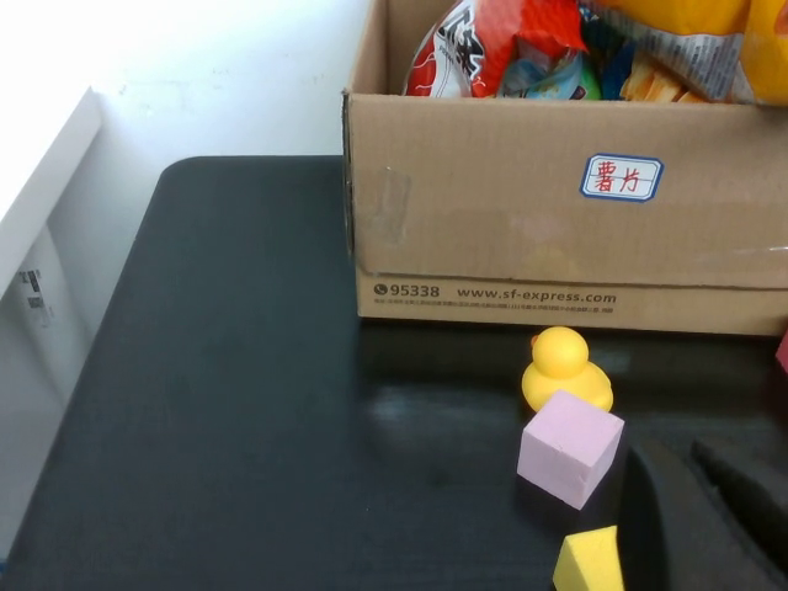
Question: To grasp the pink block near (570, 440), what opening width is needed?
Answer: 46mm

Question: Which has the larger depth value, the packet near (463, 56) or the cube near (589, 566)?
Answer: the packet

